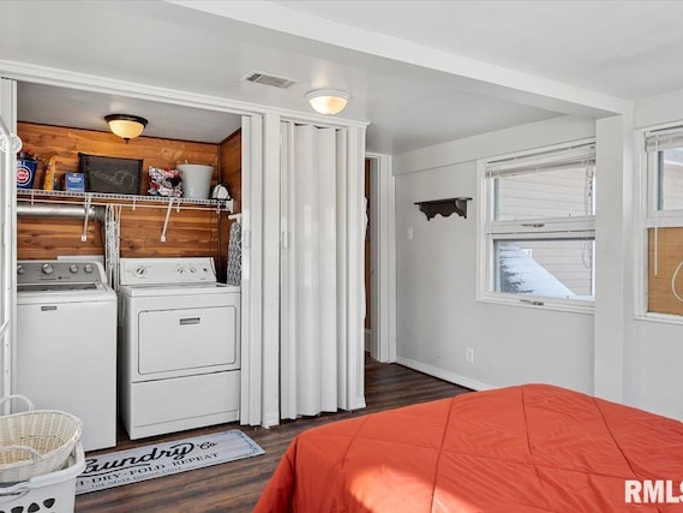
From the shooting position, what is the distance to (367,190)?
599cm

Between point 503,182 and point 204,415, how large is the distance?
290cm

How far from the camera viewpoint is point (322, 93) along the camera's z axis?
10.3 feet

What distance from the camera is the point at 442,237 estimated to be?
4.84 metres

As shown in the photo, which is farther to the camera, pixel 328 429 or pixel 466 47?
pixel 466 47

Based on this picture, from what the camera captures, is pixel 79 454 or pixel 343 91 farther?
pixel 343 91

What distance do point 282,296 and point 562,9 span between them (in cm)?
236

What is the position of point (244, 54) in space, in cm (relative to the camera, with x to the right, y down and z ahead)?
(-48, -100, 261)

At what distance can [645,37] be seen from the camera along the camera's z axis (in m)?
2.37

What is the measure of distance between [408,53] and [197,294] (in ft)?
6.62

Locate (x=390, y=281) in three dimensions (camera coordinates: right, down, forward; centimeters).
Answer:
(50, 26, 541)

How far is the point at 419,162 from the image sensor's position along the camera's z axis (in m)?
5.03

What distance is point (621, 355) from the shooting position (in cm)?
331

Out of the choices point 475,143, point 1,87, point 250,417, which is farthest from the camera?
point 475,143

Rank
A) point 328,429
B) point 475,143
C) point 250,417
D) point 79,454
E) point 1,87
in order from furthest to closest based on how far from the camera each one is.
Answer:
1. point 475,143
2. point 250,417
3. point 1,87
4. point 79,454
5. point 328,429

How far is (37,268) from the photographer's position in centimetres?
344

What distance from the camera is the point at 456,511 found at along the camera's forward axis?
128 centimetres

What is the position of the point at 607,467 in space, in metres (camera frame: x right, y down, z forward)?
(0.75, 0.59, 1.48)

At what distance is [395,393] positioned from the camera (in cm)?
436

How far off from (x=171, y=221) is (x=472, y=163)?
2548 mm

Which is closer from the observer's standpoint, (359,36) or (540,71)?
(359,36)

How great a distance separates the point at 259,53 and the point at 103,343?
188 centimetres

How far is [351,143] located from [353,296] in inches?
43.7
